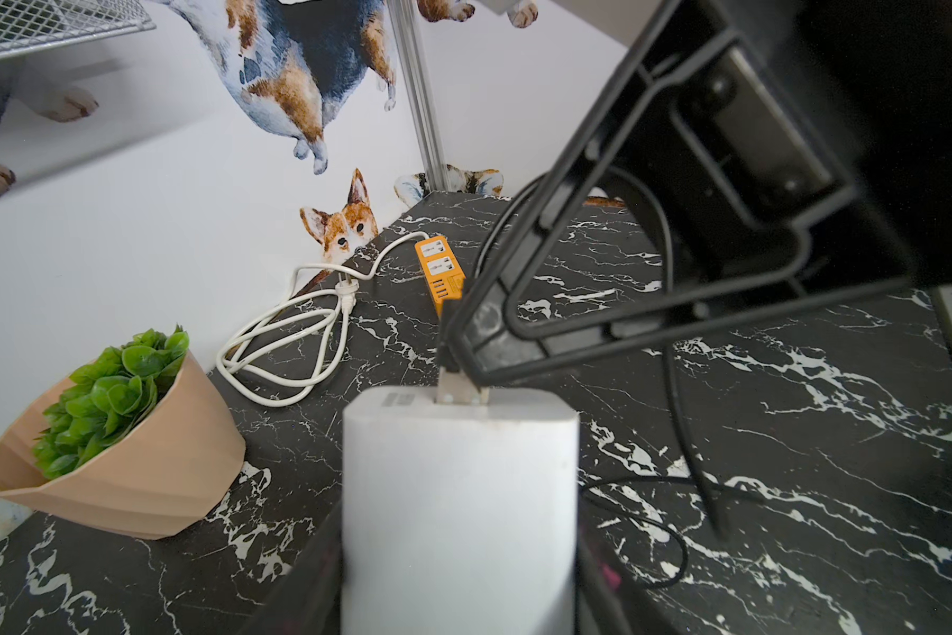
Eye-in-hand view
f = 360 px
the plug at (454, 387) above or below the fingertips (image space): above
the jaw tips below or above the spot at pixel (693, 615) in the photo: above
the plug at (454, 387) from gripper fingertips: 3.9 centimetres
